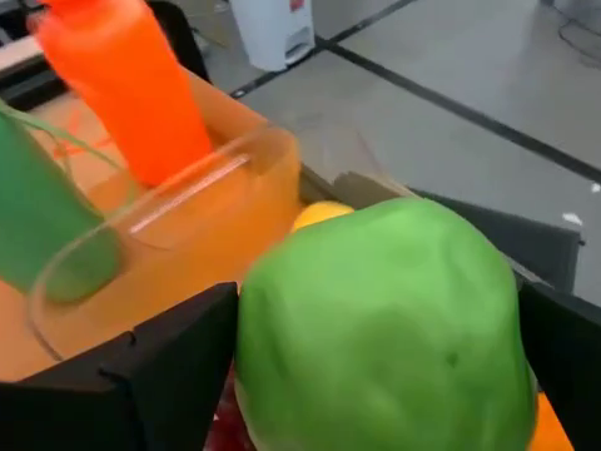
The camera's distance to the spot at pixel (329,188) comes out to 28.7 cm.
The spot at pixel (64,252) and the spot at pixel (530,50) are 182.6 cm apart.
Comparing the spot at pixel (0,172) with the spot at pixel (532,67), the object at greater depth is the spot at pixel (532,67).
